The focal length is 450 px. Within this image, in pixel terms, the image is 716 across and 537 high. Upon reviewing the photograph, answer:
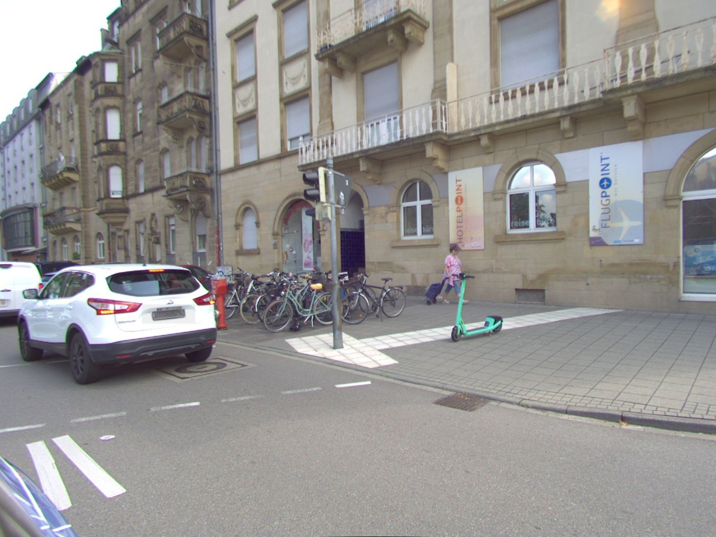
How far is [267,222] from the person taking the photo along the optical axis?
18937mm

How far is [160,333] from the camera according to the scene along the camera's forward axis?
5615 millimetres

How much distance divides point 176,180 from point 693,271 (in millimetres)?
21198

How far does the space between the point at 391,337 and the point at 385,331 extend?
1.59 ft

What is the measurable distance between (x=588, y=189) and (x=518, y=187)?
1.81 metres

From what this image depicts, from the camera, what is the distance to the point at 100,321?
547 centimetres

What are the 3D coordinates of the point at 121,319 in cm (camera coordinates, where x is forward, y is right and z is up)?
(538, -276, -58)

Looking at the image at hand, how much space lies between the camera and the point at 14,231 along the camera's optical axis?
48085 mm

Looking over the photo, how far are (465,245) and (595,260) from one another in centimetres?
344

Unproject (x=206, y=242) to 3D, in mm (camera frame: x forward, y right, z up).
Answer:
(24266, -8060, 1366)

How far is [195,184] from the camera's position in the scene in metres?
21.9

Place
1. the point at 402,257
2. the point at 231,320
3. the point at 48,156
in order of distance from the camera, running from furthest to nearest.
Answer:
the point at 48,156, the point at 402,257, the point at 231,320

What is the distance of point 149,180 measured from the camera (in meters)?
27.1

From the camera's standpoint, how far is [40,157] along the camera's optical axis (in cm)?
4516

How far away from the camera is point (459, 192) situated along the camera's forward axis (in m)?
12.5

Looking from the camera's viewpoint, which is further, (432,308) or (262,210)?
(262,210)

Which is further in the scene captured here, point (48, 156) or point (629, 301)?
point (48, 156)

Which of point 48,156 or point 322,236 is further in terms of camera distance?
point 48,156

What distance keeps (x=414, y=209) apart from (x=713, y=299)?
9.94m

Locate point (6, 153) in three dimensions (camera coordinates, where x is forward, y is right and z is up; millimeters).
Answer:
(54980, -41570, 13193)

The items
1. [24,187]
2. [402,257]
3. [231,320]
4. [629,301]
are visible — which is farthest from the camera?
[24,187]

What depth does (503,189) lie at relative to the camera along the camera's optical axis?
11.7m

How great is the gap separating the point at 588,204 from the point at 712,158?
7.99 ft
